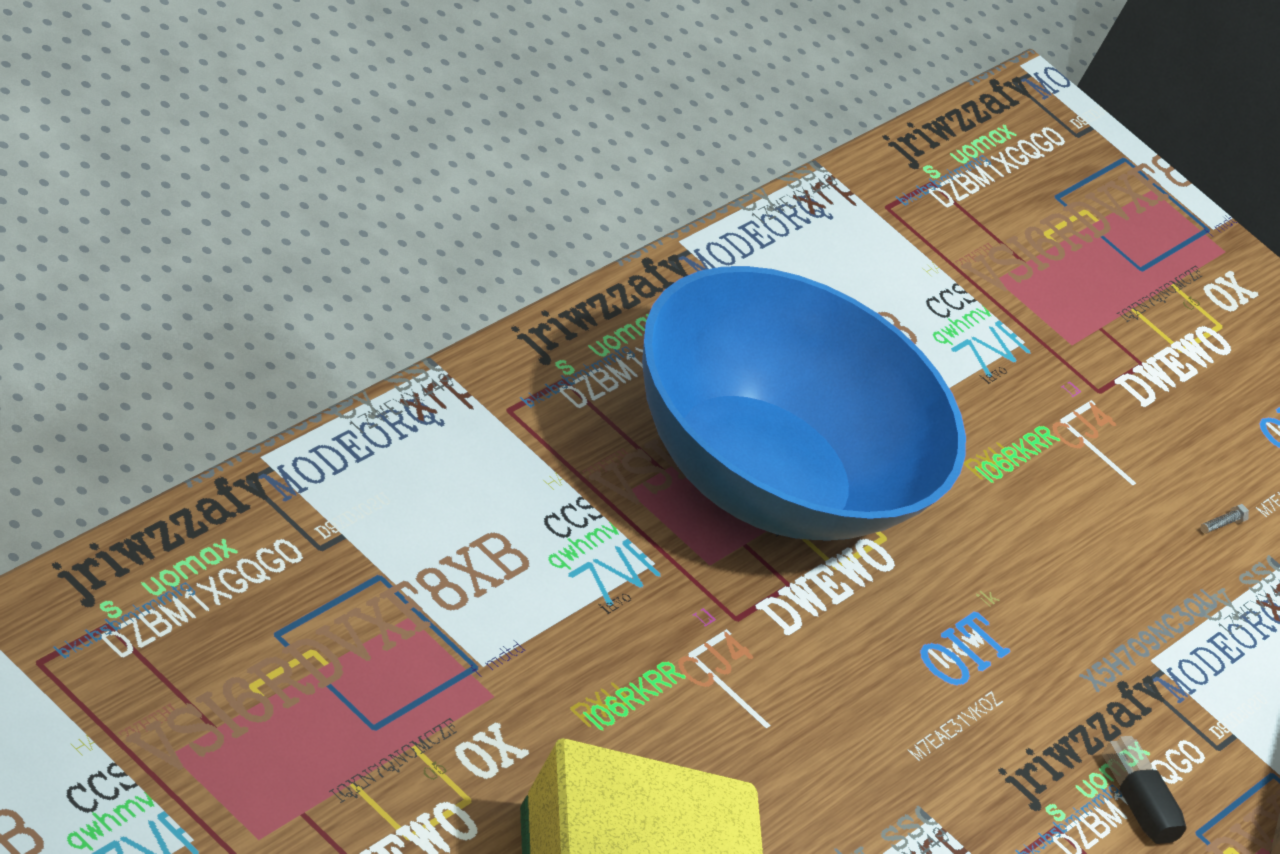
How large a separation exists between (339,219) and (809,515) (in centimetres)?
110.9

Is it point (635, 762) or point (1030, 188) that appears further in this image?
point (1030, 188)

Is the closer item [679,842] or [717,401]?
[679,842]

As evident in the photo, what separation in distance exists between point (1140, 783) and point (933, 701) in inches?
2.96

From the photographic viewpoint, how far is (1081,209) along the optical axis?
179.8 cm

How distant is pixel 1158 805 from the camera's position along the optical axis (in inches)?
60.79

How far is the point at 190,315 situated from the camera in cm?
250.7

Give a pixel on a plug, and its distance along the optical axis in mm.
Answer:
(1145,791), 1547 mm

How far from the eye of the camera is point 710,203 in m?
2.763

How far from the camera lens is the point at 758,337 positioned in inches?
64.07

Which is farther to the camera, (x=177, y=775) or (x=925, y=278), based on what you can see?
(x=925, y=278)

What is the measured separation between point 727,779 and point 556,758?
0.058m

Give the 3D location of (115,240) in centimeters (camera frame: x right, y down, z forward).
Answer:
(-29.0, -10.3, 252.7)

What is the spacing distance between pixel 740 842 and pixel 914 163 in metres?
0.432

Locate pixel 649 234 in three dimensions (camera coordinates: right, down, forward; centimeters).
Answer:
(0.6, -11.4, 271.8)

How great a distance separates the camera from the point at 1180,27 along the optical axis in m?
2.900

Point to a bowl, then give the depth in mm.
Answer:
[797, 404], 1630 mm

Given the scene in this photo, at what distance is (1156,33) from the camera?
2.912 m

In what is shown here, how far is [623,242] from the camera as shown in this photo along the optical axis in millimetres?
2702
